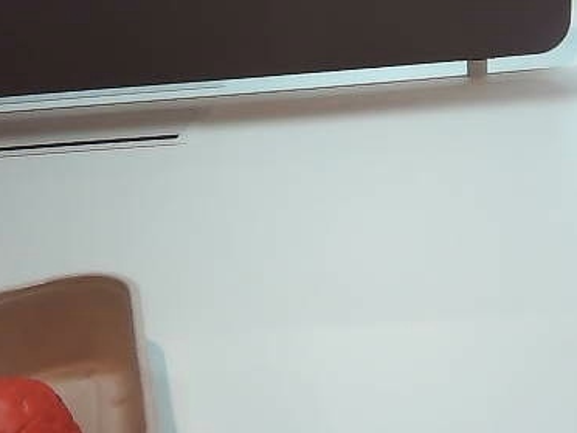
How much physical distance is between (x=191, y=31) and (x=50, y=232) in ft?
1.083

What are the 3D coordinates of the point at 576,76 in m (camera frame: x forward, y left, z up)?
(0.755, -0.319, 0.155)

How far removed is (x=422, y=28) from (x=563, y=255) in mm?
415

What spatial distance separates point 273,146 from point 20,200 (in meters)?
0.225

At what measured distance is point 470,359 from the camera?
36.1cm

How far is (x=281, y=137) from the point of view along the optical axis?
70.2 cm

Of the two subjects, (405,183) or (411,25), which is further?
(411,25)

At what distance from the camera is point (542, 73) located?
78.2 cm

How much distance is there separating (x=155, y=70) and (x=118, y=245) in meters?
0.362

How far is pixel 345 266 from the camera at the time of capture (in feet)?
1.528

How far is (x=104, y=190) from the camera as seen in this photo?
0.641 m

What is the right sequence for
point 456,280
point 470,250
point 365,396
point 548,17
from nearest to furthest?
point 365,396
point 456,280
point 470,250
point 548,17

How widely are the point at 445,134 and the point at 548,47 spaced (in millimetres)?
222

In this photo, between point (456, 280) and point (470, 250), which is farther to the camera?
point (470, 250)

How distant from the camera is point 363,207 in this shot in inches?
21.19

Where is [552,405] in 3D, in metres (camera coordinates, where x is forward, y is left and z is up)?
(0.321, -0.124, -0.089)

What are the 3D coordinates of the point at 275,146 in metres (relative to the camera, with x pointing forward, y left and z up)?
(0.682, 0.012, 0.067)

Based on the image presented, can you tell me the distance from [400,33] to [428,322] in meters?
0.473

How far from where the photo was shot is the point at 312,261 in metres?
0.476

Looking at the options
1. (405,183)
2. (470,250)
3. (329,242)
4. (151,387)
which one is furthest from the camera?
(405,183)

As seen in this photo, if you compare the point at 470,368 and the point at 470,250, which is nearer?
the point at 470,368

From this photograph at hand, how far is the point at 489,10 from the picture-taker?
75.8cm

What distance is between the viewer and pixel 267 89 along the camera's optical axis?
33.81 inches
